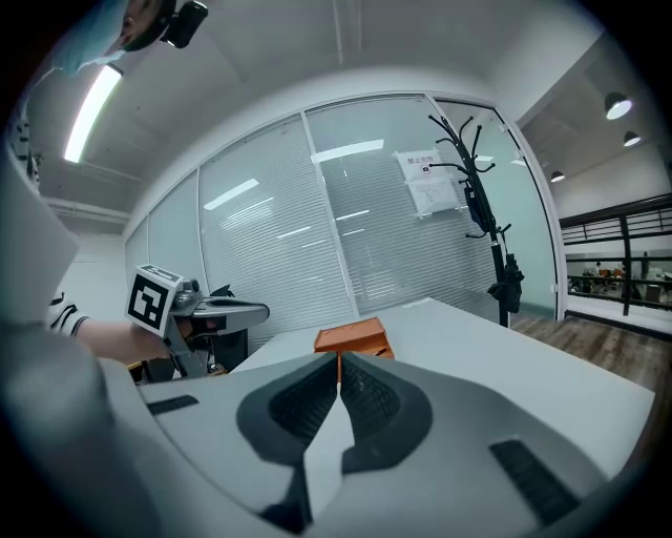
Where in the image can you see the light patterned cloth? no light patterned cloth in view
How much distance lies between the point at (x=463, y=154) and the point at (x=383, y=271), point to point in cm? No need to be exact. 81 centimeters
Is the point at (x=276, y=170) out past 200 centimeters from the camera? no
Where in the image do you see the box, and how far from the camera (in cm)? (x=350, y=337), 51 centimeters
